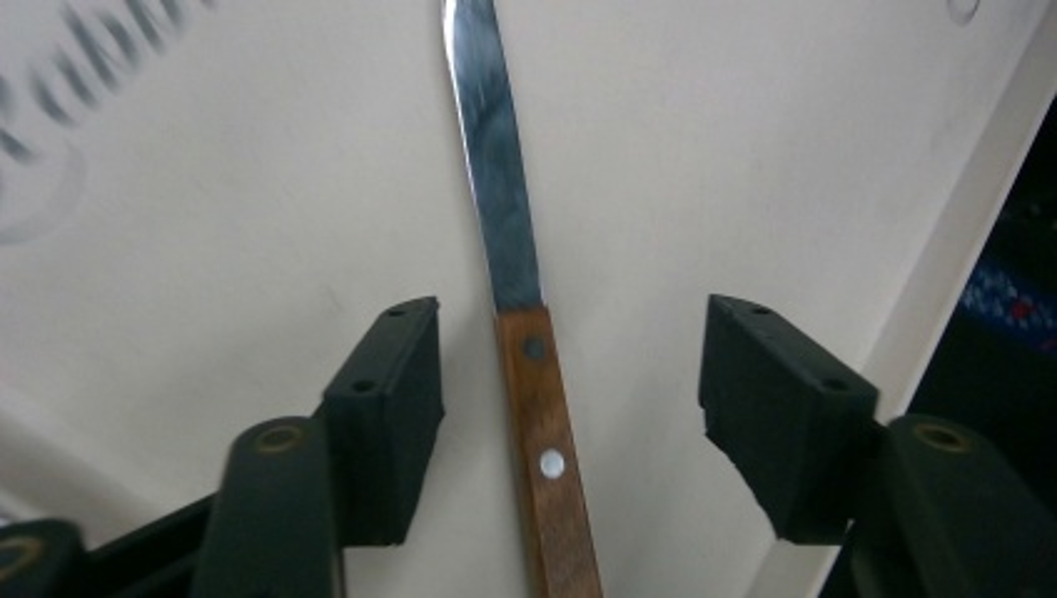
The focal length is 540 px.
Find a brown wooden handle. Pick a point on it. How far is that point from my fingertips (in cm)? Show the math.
Where the fingertips would meet: pixel (575, 335), depth ≈ 11.4 cm
Brown wooden handle: pixel (557, 524), depth ≈ 13.0 cm
Ahead = object depth - fingertip depth = 13.0 - 11.4 = 1.6 cm
Right of the fingertips ≈ -0.3 cm
Down from the fingertips ≈ 4.7 cm
Total distance = √(ahead² + right² + down²) = √(1.6² + (-0.3)² + 4.7²) = 5.0 cm
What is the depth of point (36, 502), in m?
0.105
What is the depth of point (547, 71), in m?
0.152
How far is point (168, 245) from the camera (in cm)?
12.2
